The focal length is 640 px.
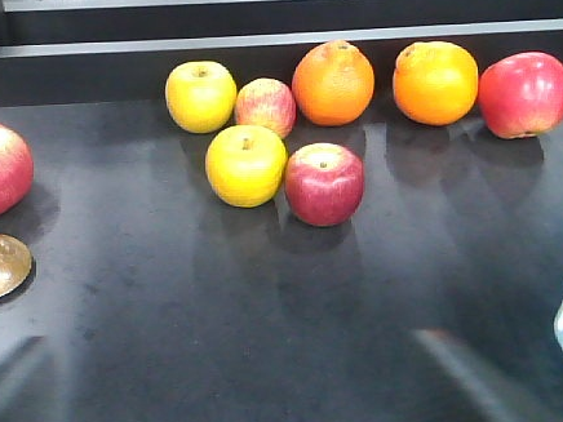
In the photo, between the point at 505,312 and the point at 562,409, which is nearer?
the point at 562,409

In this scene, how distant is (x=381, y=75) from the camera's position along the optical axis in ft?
2.630

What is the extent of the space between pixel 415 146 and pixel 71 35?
44.9 centimetres

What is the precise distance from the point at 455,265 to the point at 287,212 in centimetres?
16.7

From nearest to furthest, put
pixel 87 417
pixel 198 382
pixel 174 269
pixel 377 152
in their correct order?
pixel 87 417 < pixel 198 382 < pixel 174 269 < pixel 377 152

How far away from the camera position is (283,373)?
20.29 inches

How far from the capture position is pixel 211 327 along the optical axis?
0.542 m

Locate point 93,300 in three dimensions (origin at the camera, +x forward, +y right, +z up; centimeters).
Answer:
(55.5, -16.6, -7.9)

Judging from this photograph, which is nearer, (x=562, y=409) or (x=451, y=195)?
(x=562, y=409)

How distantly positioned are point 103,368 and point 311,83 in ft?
1.245

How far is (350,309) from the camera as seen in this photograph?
56.6 cm

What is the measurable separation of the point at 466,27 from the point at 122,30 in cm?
42.4

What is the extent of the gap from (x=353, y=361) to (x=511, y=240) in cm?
21.7

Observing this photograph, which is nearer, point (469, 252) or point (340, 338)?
point (340, 338)

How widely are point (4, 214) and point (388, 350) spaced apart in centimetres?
39.1

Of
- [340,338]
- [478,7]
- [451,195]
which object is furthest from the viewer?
[478,7]

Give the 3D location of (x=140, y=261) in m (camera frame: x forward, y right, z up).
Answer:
(0.591, -0.132, -0.047)

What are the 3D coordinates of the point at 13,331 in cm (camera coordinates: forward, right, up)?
(52.8, -22.6, -10.1)

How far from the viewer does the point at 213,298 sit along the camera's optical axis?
1.852ft

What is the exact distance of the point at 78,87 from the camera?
2.454 ft

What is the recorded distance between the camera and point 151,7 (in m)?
0.800

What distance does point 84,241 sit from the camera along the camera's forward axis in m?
0.603

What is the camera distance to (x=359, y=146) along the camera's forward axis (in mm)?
730
